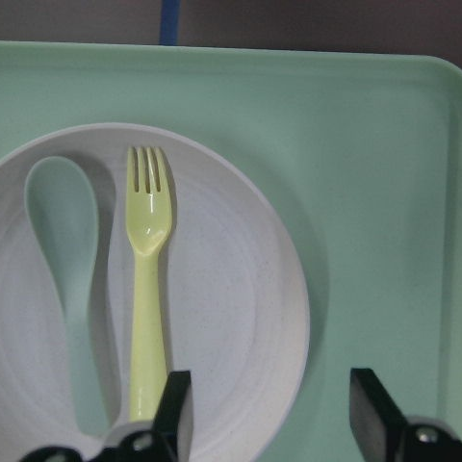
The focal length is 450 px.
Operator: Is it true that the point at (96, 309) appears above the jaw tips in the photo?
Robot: yes
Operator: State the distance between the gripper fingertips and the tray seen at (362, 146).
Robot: 14.8 centimetres
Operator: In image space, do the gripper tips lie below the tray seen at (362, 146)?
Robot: yes
